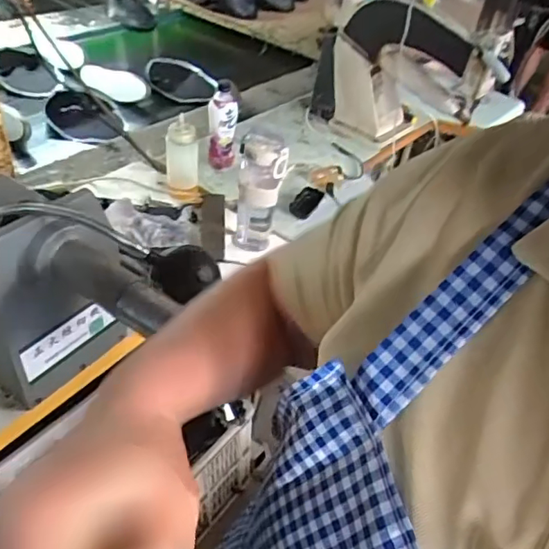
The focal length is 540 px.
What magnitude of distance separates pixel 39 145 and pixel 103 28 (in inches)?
45.16

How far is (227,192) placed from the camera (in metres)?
1.258

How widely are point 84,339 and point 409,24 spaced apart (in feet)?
3.507

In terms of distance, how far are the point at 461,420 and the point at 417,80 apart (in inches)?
49.40

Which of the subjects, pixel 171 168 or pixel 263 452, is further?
pixel 263 452

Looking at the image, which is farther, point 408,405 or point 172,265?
point 172,265

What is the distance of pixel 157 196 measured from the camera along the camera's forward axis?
1.272 meters

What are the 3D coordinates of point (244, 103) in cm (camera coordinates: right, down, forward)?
(-10.7, -60.5, 189.8)

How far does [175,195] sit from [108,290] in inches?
26.91

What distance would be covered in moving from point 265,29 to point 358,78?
0.979 metres

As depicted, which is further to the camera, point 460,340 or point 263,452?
point 263,452

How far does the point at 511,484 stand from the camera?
19.5 centimetres

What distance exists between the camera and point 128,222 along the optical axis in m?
1.104

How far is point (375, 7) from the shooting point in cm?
148.5

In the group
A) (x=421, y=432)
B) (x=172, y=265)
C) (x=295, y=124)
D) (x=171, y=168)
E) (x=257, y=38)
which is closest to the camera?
(x=421, y=432)

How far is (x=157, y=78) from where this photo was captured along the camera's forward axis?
80.29 inches

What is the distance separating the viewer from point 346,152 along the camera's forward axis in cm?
151.3

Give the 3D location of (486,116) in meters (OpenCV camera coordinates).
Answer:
(0.687, -0.514, 1.739)

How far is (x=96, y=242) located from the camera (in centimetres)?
66.0

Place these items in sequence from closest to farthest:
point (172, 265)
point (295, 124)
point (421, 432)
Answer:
point (421, 432) → point (172, 265) → point (295, 124)

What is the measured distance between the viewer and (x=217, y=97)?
124.7cm

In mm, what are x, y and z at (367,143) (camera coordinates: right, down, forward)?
(270, -379, 1553)

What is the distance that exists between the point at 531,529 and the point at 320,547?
10.0 centimetres
